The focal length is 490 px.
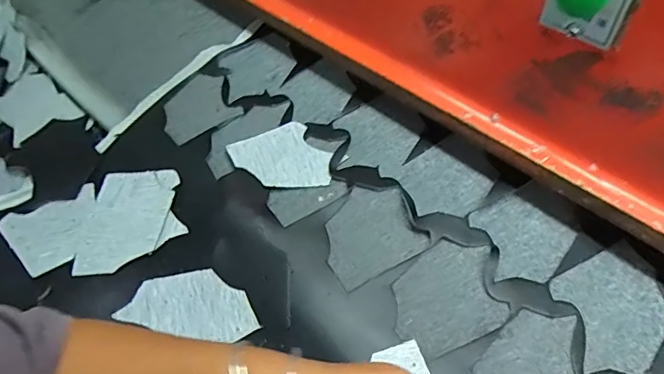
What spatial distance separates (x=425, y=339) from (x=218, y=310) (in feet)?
0.677

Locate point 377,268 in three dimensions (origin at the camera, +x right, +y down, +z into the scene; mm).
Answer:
(47, 84, 511)

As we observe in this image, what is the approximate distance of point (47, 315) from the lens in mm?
355

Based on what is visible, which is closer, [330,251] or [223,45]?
[330,251]

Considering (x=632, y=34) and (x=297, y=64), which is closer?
(x=632, y=34)

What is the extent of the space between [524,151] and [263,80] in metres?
0.361

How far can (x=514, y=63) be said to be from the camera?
47.5 cm

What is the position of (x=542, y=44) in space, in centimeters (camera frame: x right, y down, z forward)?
(18.9, -12.7, 44.6)

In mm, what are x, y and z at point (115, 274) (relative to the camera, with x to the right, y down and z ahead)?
(-229, 93, 518)

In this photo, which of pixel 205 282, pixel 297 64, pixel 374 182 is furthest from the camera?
pixel 297 64

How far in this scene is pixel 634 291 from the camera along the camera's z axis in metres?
0.481

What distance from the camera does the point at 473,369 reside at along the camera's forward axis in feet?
1.470

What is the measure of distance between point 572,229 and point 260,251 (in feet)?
1.087

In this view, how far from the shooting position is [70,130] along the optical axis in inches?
26.26

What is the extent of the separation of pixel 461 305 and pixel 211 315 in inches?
9.85

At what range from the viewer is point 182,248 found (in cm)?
53.5

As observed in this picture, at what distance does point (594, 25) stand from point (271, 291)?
371 mm

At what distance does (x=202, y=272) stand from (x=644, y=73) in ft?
1.437

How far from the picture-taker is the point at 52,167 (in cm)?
60.1

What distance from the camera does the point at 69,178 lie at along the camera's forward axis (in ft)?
1.948

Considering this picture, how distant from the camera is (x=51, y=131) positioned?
65.6cm

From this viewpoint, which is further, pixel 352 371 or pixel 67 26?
pixel 67 26

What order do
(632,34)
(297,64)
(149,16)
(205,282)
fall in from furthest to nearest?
1. (149,16)
2. (297,64)
3. (205,282)
4. (632,34)
